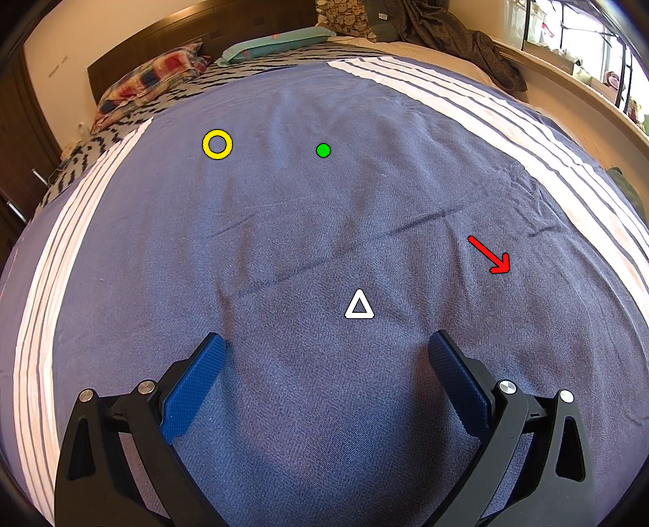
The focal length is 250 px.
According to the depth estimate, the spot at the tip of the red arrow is 0.11 metres from the camera.
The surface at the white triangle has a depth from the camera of 0.11 metres.
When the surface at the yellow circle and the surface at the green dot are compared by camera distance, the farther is the surface at the yellow circle.
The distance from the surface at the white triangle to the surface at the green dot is 0.14 metres.
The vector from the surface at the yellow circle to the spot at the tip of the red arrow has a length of 0.28 metres.
